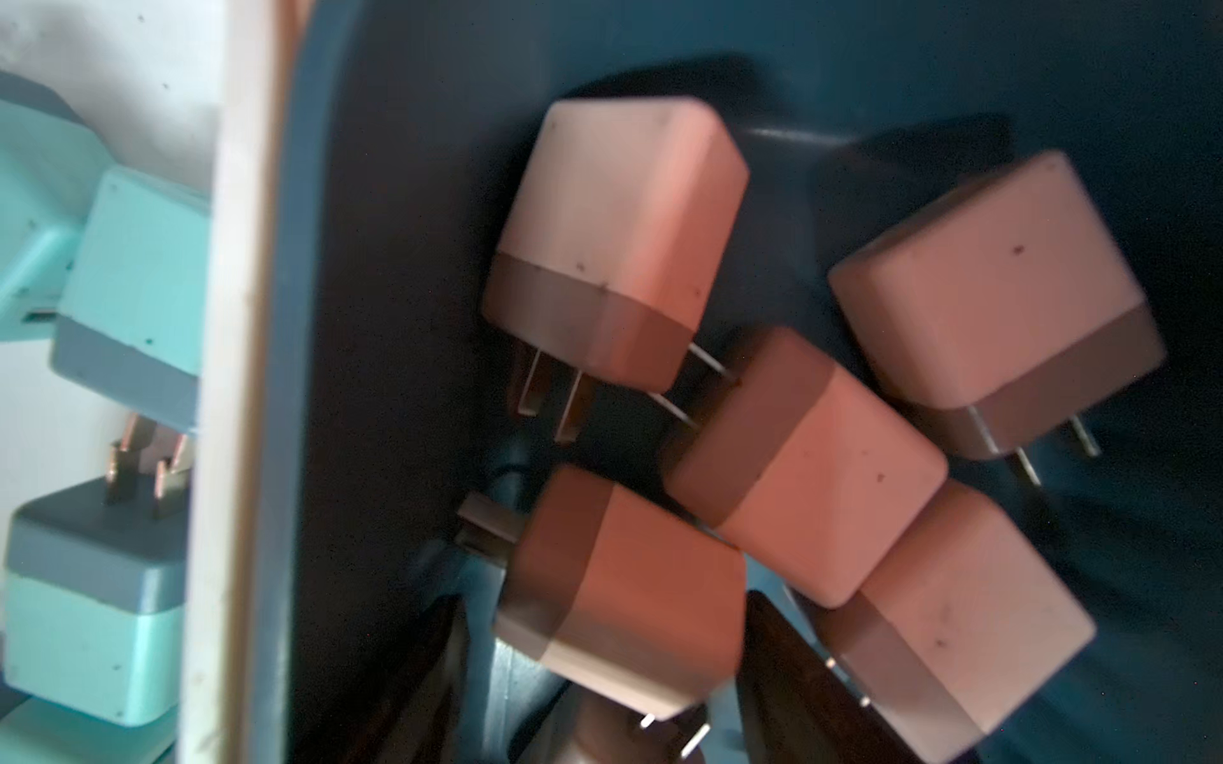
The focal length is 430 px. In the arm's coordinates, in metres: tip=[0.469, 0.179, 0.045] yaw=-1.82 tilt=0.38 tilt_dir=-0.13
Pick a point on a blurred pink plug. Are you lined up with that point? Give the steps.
Blurred pink plug: pixel (623, 589)
Where the gripper would land: (601, 616)
Gap right in the picture ≈ 0.005 m
Gap up in the picture ≈ 0.018 m
Picture right, in the arm's axes = (cos(yaw), sin(yaw)) = (cos(-1.82), sin(-1.82)) = (-0.247, -0.969)
Picture up, in the arm's axes = (-sin(yaw), cos(yaw)) = (0.969, -0.247)
Move = gap right × picture right + gap up × picture up = 0.005 × (-0.247, -0.969) + 0.018 × (0.969, -0.247) = (0.016, -0.009) m
New position = tip + move = (0.469, 0.179) + (0.016, -0.009) = (0.485, 0.170) m
Distance to move = √(0.016² + (-0.009)²) = 0.018 m
Lined up (within 0.02 m)? 0.018 < 0.02, so yes
